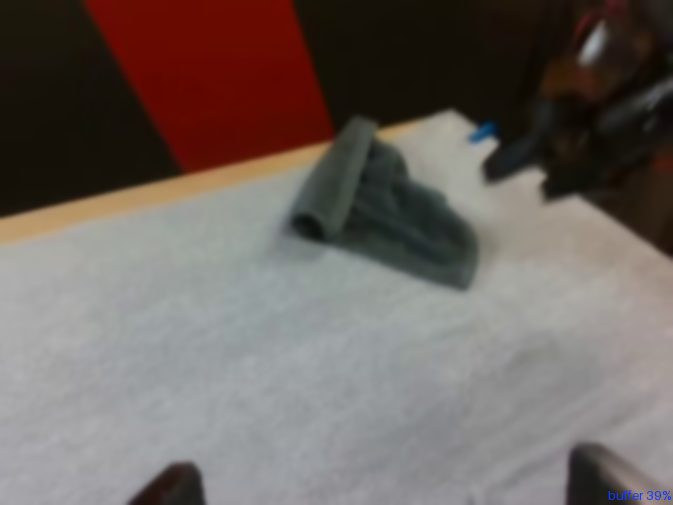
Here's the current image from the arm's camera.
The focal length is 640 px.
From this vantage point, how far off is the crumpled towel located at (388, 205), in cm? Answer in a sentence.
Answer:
From where the picture was taken, the crumpled towel located at (388, 205) is about 64.0 cm away.
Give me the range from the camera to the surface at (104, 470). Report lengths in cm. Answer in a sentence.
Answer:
The surface at (104, 470) sits 40.4 cm from the camera.
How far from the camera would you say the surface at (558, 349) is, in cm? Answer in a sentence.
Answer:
The camera is separated from the surface at (558, 349) by 52.8 cm.
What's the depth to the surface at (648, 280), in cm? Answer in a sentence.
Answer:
The surface at (648, 280) appears at a camera distance of 60.6 cm.
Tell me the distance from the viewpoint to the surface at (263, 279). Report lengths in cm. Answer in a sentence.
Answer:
The surface at (263, 279) lies at roughly 54.4 cm from the camera.
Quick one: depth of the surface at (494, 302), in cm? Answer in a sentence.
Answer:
Measured from the camera, the surface at (494, 302) is 56.0 cm away.
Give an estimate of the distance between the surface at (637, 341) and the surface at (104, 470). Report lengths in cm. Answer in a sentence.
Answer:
Measured point to point, the surface at (637, 341) and the surface at (104, 470) are 42.6 cm apart.
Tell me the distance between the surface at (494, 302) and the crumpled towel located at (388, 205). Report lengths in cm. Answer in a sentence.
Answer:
Measured in 3D, the distance from the surface at (494, 302) to the crumpled towel located at (388, 205) is 15.0 cm.
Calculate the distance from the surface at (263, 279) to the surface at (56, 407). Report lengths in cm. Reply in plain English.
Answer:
Straight-line distance, the surface at (263, 279) to the surface at (56, 407): 18.6 cm.
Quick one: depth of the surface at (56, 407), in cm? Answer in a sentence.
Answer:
The surface at (56, 407) lies at roughly 43.1 cm from the camera.
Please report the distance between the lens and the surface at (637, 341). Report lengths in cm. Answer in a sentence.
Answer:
The camera sees the surface at (637, 341) at a depth of 54.6 cm.
